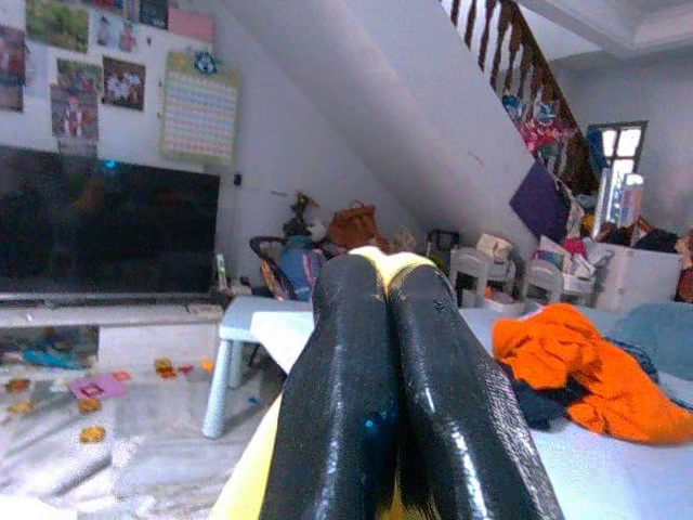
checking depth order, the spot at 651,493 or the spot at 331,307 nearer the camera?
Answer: the spot at 331,307
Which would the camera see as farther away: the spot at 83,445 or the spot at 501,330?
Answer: the spot at 83,445
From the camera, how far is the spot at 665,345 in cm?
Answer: 109.8cm
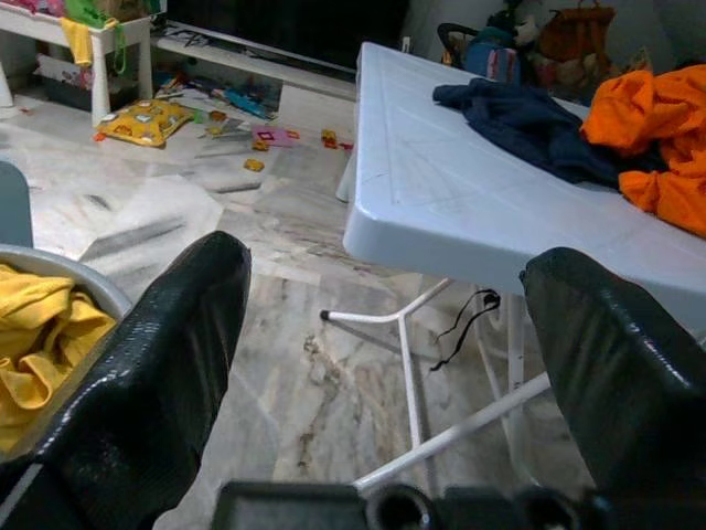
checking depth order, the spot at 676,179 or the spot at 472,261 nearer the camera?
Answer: the spot at 472,261
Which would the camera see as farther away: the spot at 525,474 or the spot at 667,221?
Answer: the spot at 525,474
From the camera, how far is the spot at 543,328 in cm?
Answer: 9.5cm
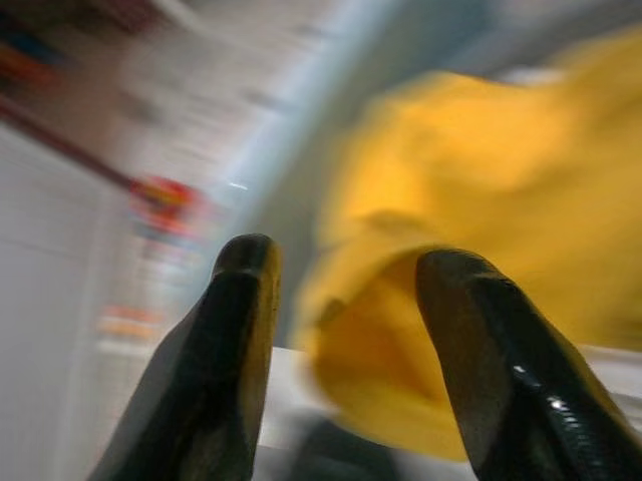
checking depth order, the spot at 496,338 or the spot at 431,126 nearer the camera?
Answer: the spot at 496,338
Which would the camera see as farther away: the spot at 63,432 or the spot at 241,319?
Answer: the spot at 63,432
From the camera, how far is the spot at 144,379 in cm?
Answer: 6.1cm
